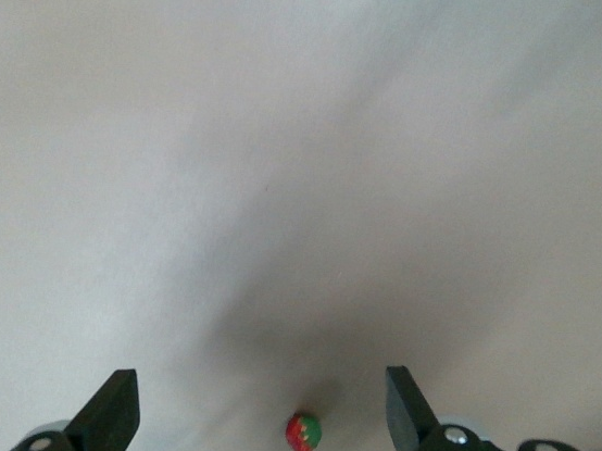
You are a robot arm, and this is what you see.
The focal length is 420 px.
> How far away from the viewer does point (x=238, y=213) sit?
324 millimetres
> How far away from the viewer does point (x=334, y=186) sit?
311 millimetres
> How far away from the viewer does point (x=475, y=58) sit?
272 millimetres
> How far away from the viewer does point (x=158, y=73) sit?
287 millimetres
